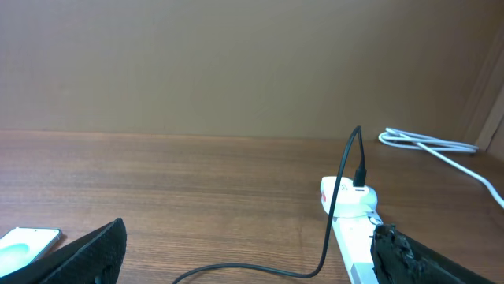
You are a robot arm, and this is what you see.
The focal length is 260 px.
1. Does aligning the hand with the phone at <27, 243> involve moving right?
No
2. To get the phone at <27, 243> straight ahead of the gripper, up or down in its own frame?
down
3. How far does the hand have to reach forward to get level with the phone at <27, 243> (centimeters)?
16
